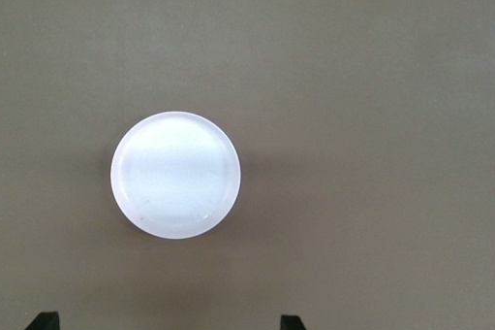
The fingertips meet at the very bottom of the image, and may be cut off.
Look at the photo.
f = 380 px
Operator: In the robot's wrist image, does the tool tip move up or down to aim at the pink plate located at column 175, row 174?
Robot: up
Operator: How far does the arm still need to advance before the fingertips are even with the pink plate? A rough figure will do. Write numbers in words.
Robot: thirty-nine centimetres
